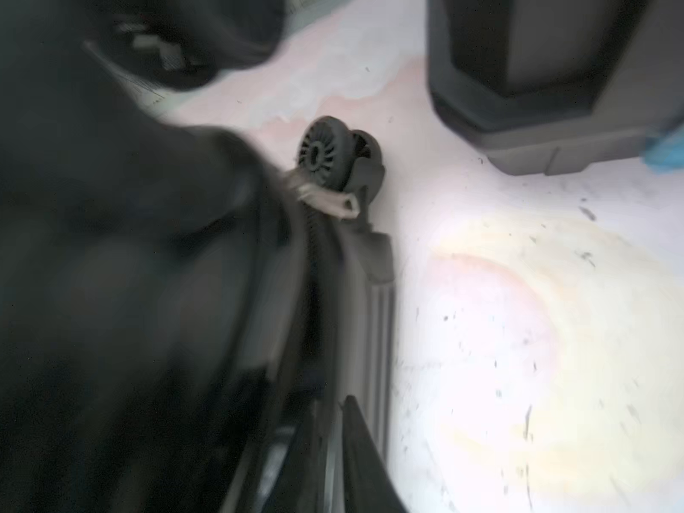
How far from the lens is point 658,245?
0.15 meters

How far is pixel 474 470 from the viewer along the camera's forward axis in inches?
7.33

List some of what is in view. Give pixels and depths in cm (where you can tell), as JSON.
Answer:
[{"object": "toolbox", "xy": [542, 89]}, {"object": "wheel", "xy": [323, 152], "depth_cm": 18.0}]

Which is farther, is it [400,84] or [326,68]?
[326,68]

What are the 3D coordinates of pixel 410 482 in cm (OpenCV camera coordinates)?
(4.7, 14.7, 20.5)

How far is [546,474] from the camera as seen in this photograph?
0.17 meters

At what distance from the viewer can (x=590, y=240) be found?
0.529ft

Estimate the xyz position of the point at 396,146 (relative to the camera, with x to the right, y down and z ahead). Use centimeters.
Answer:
(3.9, -7.5, 21.1)

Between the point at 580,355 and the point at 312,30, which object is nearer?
the point at 580,355

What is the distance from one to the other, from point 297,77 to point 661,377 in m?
0.30

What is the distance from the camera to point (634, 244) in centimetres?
15.3

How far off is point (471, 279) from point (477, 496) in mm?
126

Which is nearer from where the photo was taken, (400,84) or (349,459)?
(349,459)

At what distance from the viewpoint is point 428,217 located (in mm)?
200

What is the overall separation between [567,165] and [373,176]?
0.10 m

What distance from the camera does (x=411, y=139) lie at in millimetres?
206

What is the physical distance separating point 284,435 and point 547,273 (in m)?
0.16

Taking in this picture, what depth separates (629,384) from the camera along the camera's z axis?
15.4 cm
